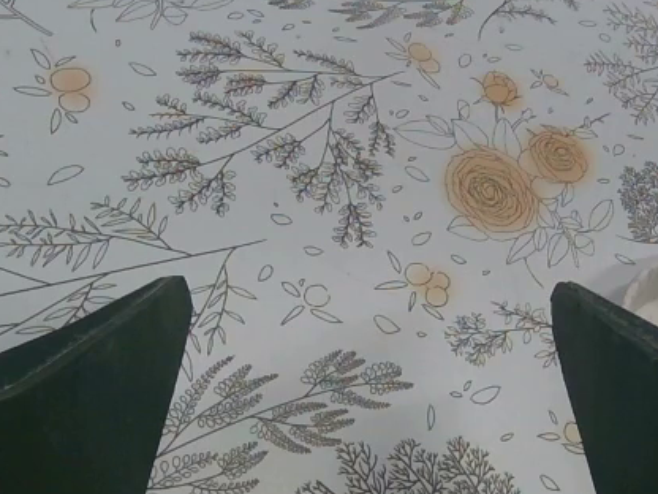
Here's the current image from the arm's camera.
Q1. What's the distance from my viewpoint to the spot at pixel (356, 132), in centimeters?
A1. 23.5 cm

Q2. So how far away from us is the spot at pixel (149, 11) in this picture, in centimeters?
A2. 24.0 cm

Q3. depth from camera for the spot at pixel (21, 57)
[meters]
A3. 0.217 m

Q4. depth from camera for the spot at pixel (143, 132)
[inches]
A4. 8.4 in

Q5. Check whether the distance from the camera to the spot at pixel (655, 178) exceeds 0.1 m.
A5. yes

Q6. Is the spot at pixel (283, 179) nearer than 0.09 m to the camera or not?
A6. no

